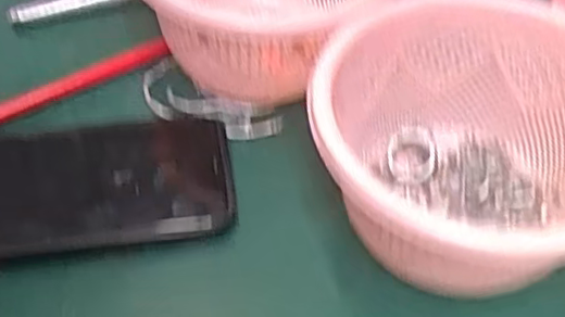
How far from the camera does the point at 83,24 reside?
1.535 ft

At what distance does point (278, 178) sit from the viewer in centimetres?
39.0

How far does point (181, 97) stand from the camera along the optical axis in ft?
1.38

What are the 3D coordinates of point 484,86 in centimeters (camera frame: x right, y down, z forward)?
(10.9, -3.9, 39.1)

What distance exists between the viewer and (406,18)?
14.10 inches

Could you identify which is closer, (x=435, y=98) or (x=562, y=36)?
(x=562, y=36)

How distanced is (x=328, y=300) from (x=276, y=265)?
0.101 feet

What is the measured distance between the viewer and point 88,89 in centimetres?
42.9

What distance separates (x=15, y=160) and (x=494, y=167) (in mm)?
259

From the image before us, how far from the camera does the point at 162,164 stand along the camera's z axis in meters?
0.38

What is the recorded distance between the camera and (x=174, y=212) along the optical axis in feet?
1.18

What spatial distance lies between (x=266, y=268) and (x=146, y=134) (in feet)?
0.34

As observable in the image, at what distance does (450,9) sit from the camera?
14.14 inches

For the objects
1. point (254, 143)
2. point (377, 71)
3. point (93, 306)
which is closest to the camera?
point (93, 306)

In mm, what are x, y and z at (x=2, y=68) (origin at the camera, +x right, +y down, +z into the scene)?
(-180, -58, 452)

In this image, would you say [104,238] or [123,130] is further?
[123,130]

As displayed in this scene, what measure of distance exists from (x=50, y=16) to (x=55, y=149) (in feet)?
0.39

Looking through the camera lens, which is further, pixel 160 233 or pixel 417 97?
pixel 417 97

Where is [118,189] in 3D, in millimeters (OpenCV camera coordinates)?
(-84, 16, 365)

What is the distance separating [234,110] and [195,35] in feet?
0.27

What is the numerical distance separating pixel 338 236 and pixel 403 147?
0.210 ft

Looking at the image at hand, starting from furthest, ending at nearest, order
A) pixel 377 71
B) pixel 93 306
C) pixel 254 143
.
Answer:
1. pixel 254 143
2. pixel 377 71
3. pixel 93 306

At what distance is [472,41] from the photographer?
37.7 cm
